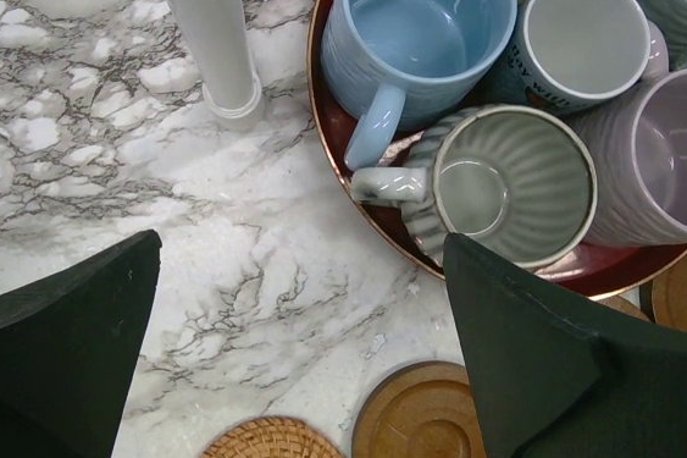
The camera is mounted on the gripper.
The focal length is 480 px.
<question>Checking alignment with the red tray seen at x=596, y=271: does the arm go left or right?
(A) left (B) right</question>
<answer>B</answer>
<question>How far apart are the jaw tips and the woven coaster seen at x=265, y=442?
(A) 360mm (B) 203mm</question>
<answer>B</answer>
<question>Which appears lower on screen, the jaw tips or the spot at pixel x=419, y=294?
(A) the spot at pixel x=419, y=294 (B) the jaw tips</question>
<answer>A</answer>
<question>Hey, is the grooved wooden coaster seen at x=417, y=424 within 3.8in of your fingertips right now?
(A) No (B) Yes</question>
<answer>A</answer>
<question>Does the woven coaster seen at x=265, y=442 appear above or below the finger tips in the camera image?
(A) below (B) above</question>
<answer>A</answer>
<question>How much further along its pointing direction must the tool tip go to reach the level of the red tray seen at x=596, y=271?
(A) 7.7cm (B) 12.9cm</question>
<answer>A</answer>
